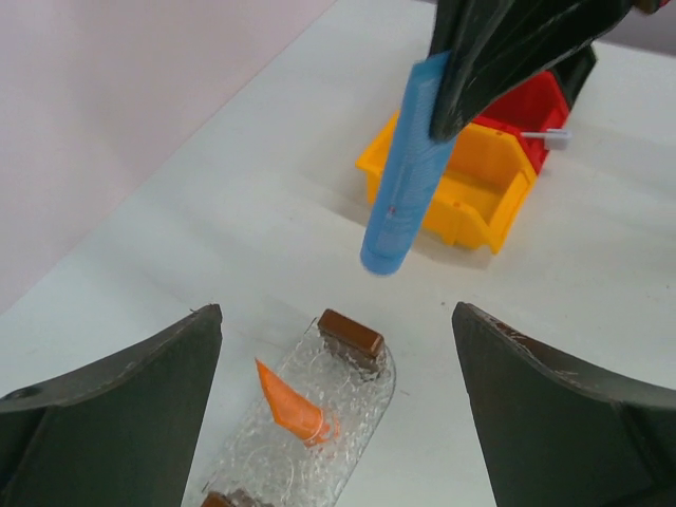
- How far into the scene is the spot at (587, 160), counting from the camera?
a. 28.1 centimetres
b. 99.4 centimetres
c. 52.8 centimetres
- c
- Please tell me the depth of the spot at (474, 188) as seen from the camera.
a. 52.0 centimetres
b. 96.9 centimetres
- a
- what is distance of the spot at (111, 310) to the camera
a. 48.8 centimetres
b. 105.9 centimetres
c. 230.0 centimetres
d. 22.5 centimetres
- a
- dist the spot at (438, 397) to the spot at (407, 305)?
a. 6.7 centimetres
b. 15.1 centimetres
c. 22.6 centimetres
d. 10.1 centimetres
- d
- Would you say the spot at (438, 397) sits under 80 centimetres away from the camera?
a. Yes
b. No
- a
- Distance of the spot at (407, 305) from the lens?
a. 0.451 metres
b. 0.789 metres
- a
